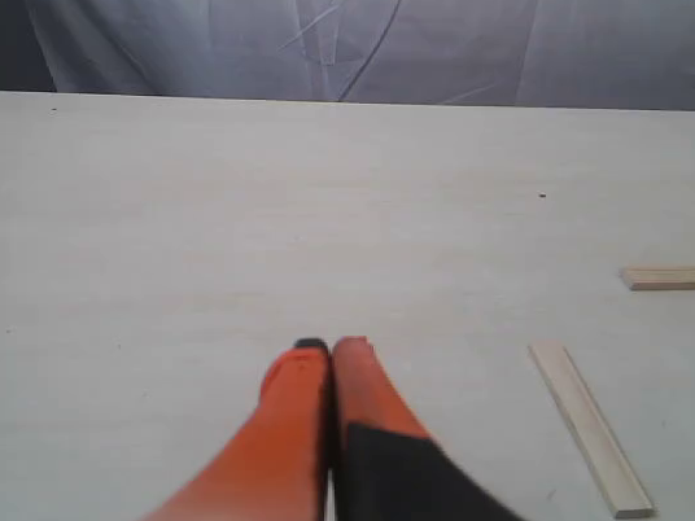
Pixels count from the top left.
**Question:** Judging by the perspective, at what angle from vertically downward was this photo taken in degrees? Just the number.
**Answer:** 54

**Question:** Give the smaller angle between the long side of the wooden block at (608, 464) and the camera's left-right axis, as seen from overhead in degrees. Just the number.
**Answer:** 82

